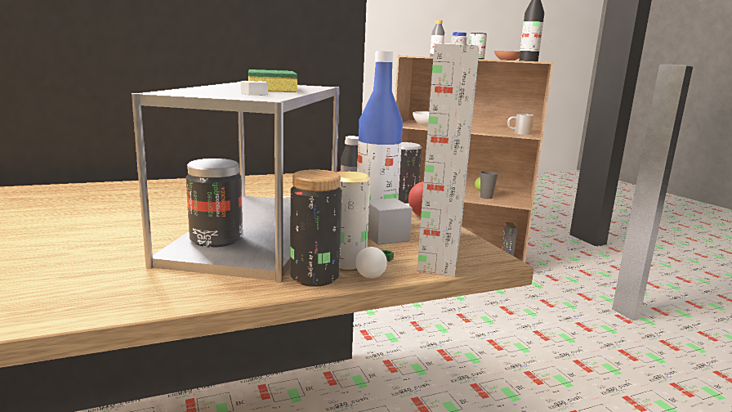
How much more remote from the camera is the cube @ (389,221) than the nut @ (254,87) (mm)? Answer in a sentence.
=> Subtracting the depth of the nut @ (254,87) from that of the cube @ (389,221) gives 133 mm.
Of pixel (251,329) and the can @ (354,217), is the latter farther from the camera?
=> no
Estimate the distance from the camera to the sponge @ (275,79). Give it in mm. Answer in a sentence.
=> The sponge @ (275,79) appears at a camera distance of 770 mm.
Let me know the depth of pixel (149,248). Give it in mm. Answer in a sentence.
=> The camera sees pixel (149,248) at a depth of 702 mm.
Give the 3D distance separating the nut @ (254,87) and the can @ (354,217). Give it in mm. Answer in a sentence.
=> Between the nut @ (254,87) and the can @ (354,217), the distance is 221 mm.
